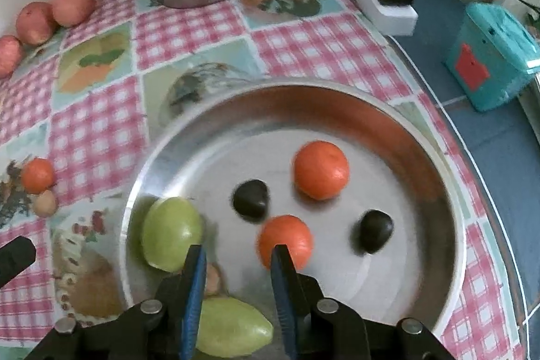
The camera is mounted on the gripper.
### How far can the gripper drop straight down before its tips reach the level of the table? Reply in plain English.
To bring its tips level with the table, the hand must descend 6.6 cm.

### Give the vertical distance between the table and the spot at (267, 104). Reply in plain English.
The spot at (267, 104) is 2.0 cm above the table.

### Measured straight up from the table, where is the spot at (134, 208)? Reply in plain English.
Relative to the table, the height of the spot at (134, 208) is 2.8 cm.

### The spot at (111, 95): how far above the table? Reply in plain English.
The spot at (111, 95) is 0.0 cm above the table.

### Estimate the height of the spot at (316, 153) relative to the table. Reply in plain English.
Relative to the table, the height of the spot at (316, 153) is 3.2 cm.

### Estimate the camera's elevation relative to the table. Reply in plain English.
The camera is 19.8 cm above the table.

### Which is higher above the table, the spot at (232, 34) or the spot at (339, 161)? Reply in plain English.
Of the spot at (232, 34) and the spot at (339, 161), the spot at (339, 161) is higher.

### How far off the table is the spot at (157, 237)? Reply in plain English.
Relative to the table, the height of the spot at (157, 237) is 3.3 cm.

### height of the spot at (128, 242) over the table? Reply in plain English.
Measured up from the table, the spot at (128, 242) is at 2.8 cm.

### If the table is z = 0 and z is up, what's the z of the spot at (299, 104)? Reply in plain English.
Measured up from the table, the spot at (299, 104) is at 1.9 cm.

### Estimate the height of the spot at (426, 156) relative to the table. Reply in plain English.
Relative to the table, the height of the spot at (426, 156) is 3.2 cm.

